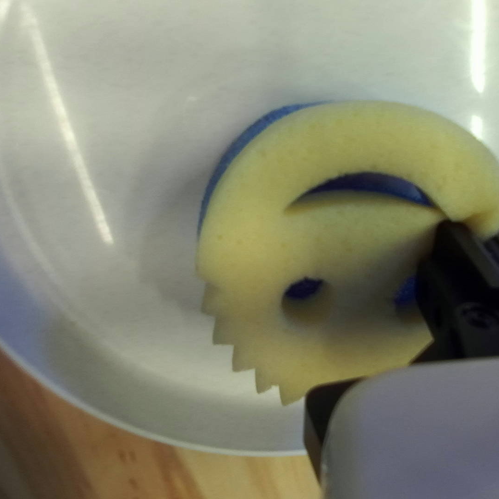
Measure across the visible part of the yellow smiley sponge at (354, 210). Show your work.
Physical span ≈ 9.7 cm
Edge pixels: (254, 371), (419, 107)
Span in pixels = √((419 − 254)² + (371 − 107)²) = 311 px
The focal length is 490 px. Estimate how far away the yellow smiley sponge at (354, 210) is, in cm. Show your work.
Distance = focal length × physical span / span in pixels = 490 × 9.7 / 311 = 15.3 cm
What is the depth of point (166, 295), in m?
0.186
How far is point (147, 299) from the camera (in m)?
0.185
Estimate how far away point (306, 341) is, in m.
0.162
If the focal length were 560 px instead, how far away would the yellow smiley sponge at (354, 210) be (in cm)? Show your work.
Distance = focal length × physical span / span in pixels = 560 × 9.7 / 311 = 17.5 cm
